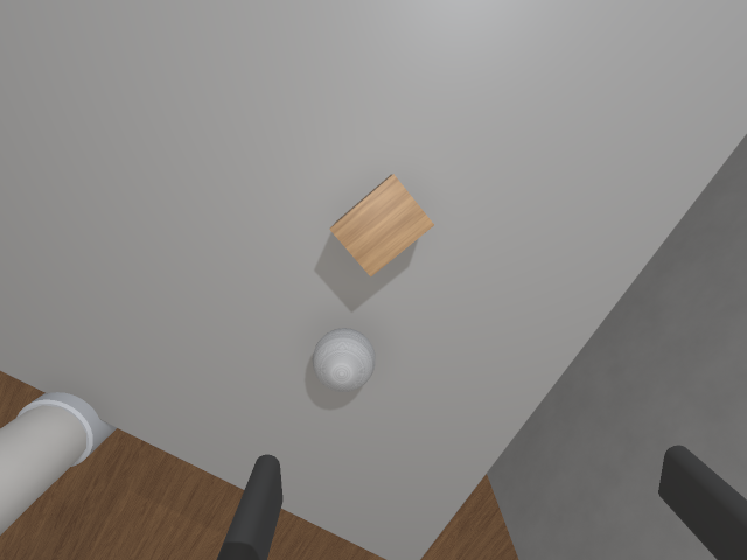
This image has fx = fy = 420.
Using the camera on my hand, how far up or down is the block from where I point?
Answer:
0.9 in up
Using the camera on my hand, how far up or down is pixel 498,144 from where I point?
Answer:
3.9 in up
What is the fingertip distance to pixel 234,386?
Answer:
17.4 in
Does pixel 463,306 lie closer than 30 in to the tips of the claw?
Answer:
yes
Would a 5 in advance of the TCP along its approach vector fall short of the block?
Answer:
yes
